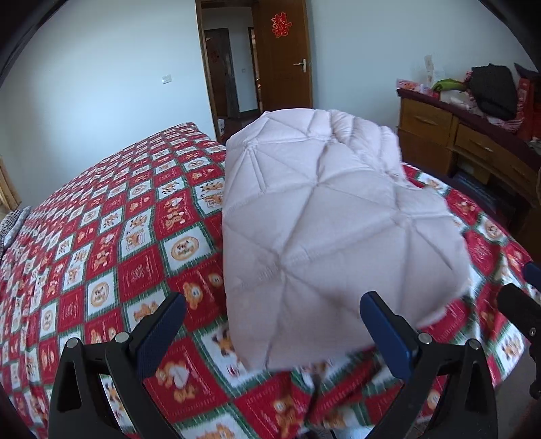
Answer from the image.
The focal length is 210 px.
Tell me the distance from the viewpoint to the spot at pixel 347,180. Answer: approx. 18.4 cm
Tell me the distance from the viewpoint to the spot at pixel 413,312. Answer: approx. 11.8 cm
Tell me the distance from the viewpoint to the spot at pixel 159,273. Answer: approx. 25.3 cm
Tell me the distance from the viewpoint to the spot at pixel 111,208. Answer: approx. 39.2 cm
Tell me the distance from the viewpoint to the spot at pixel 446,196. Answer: approx. 32.5 cm
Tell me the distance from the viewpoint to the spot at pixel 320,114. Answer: approx. 25.7 cm
